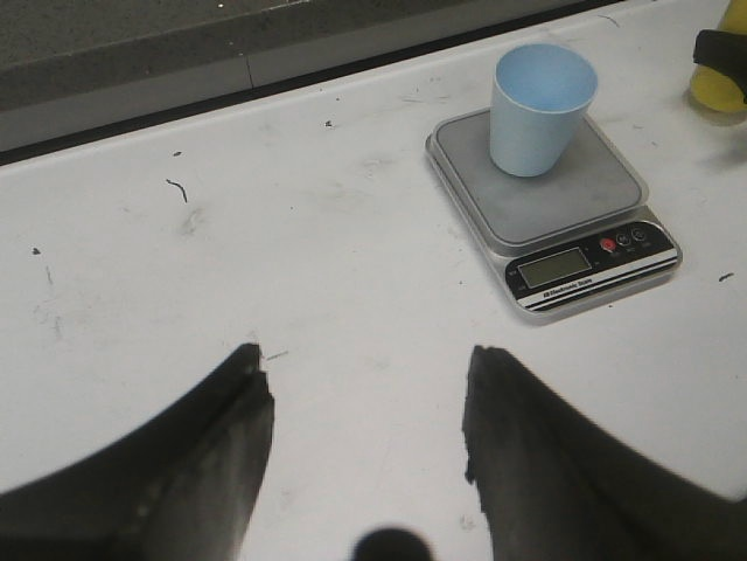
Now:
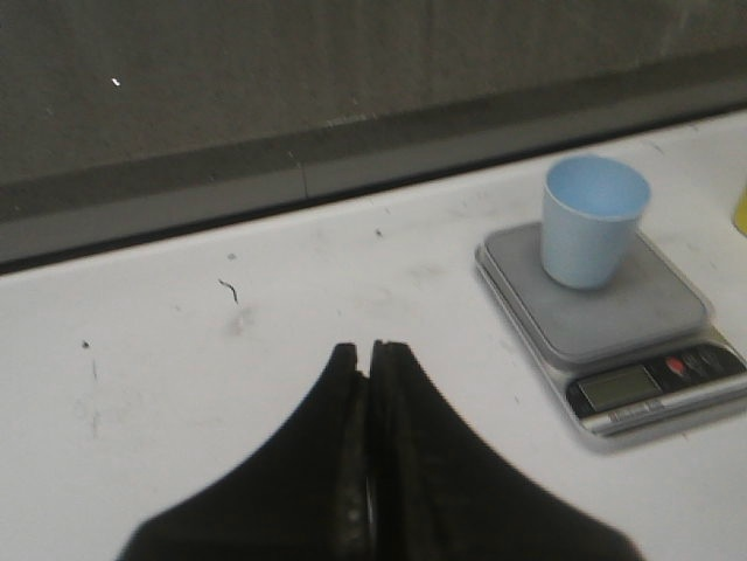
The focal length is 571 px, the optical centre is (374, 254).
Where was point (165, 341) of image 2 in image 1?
[118, 244]
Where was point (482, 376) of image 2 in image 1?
[430, 264]
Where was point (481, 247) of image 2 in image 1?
[431, 136]
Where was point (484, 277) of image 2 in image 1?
[434, 167]
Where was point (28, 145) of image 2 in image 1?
out of view
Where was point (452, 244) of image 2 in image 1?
[403, 133]
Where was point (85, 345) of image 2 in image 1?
[36, 251]
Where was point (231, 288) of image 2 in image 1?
[180, 186]
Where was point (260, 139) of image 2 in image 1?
[195, 26]
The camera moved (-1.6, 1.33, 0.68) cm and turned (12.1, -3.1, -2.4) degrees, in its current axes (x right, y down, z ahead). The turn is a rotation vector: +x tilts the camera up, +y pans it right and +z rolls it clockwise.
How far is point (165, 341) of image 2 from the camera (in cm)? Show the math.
In image 1: (118, 244)
Lens distortion: small
Corrected for the turn = (118, 244) rotated by (-12.1, 3.1, 2.4) degrees = (149, 355)
Shift in x = 149 − 165 = -16 px
Pixels from centre = 149 − 374 = -225 px
Depth = (focal length × move right − pixels from centre × move ahead) / shift = (571 × (-1.6) − (-225) × 0.68) / (-16) = (-913.6 − (-153)) / (-16) = -760.6 / (-16) = 47.5 cm
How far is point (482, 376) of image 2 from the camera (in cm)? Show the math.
In image 1: (430, 264)
Lens distortion: small
Corrected for the turn = (430, 264) rotated by (-12.1, 3.1, 2.4) degrees = (460, 391)
Shift in x = 460 − 482 = -22 px
Pixels from centre = 460 − 374 = 86 px
Depth = (focal length × move right − pixels from centre × move ahead) / shift = (571 × (-1.6) − 86 × 0.68) / (-22) = (-913.6 − 58.48) / (-22) = -972.08 / (-22) = 44.2 cm
